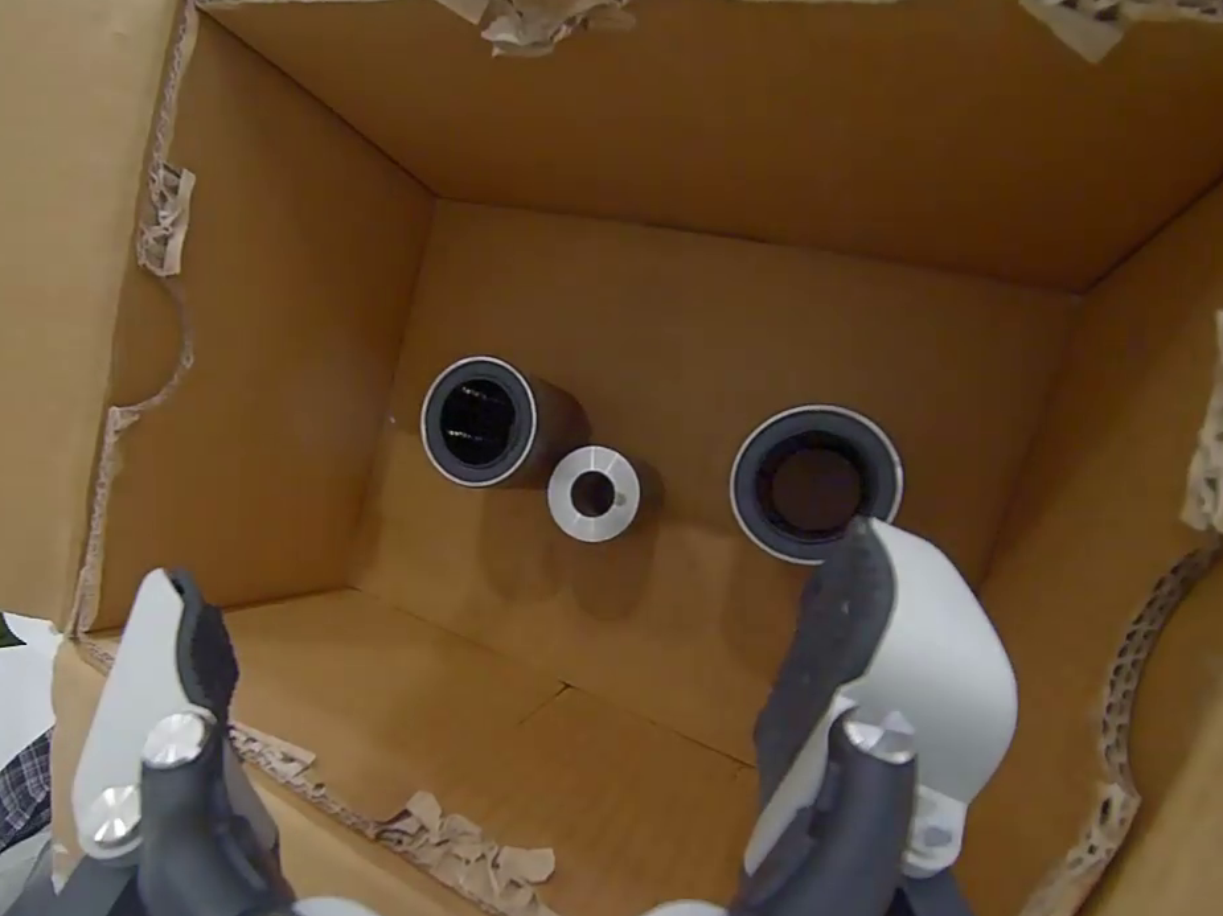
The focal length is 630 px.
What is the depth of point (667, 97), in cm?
17.5
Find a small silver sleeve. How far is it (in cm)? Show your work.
Location: (596, 493)
Edge pixels: (560, 460), (628, 528)
Size in the image = sqrt((628 - 560)^2 + (528 - 460)^2) = 96 px
Real size: about 3.8 cm
Distance from the camera = focal length * real size / size in the image = 630 * 3.8 / 96 = 24.9 cm
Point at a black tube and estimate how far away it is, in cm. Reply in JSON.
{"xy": [480, 420], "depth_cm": 26.7}
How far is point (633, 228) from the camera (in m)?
0.28
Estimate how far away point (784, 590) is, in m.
0.27
